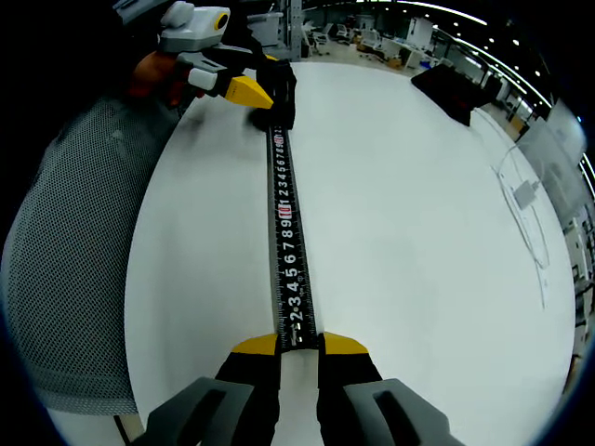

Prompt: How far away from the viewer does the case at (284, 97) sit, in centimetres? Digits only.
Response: 19.1

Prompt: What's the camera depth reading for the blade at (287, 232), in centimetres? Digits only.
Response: 13.7

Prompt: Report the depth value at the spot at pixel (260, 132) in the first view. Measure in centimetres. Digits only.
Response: 20.8

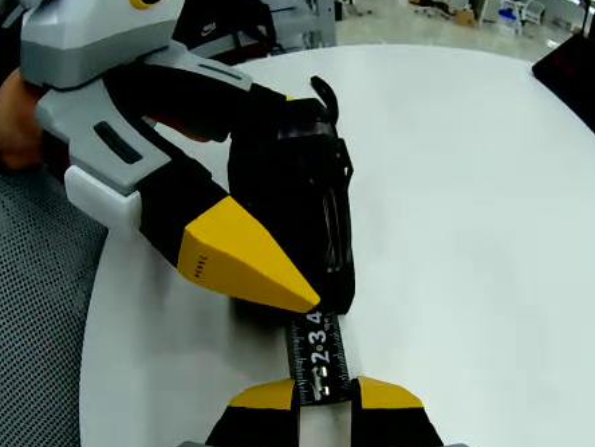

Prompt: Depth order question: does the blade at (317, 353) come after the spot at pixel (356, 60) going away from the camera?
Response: No.

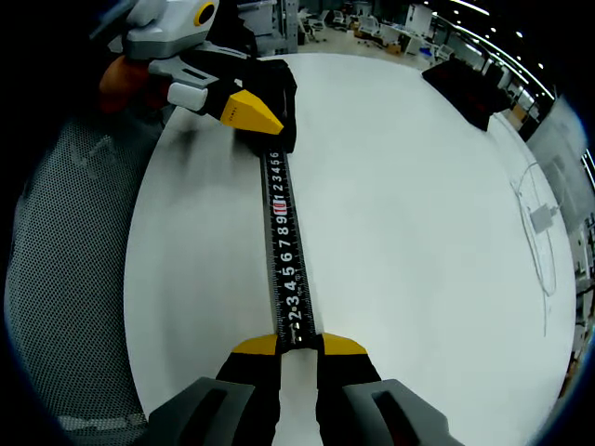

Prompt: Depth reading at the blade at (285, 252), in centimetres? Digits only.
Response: 12.5

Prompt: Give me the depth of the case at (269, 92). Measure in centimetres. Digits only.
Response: 14.0

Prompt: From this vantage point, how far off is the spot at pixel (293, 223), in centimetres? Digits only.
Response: 13.3

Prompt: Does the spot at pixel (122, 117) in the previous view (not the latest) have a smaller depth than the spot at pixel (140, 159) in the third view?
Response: Yes.

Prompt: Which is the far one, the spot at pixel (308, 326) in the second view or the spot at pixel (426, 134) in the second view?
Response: spot at pixel (426, 134) in the second view

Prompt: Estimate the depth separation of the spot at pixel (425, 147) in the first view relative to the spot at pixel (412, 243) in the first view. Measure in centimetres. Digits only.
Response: 5.5

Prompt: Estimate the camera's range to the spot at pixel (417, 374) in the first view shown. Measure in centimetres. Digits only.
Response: 10.5

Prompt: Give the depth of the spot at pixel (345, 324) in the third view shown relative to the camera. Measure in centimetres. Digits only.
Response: 12.4

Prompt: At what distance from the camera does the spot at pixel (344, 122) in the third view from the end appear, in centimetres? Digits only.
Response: 21.7

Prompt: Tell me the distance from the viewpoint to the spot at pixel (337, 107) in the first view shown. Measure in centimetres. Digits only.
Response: 23.4

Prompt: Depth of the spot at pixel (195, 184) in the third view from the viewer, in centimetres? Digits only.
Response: 16.6

